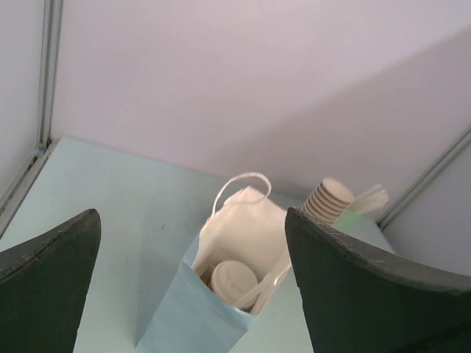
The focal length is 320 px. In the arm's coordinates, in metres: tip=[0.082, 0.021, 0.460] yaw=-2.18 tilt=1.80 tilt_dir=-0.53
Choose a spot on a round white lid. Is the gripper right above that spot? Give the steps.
Round white lid: pixel (234, 279)
Where the gripper would land: below the image
Gap right in the image ≈ 0.183 m
Gap up in the image ≈ 0.231 m
Image right, in the arm's axes = (cos(yaw), sin(yaw)) = (cos(-2.18), sin(-2.18)) = (-0.572, -0.820)
Image up, in the arm's axes = (-sin(yaw), cos(yaw)) = (0.820, -0.572)
Move = gap right × image right + gap up × image up = 0.183 × (-0.572, -0.820) + 0.231 × (0.820, -0.572) = (0.085, -0.282) m
Goal = tip + move = (0.082, 0.021) + (0.085, -0.282) = (0.167, -0.261) m
Length of the move = √(0.085² + (-0.282)²) = 0.295 m
Lined up (within 0.02 m)? 0.295 ≥ 0.02, so no
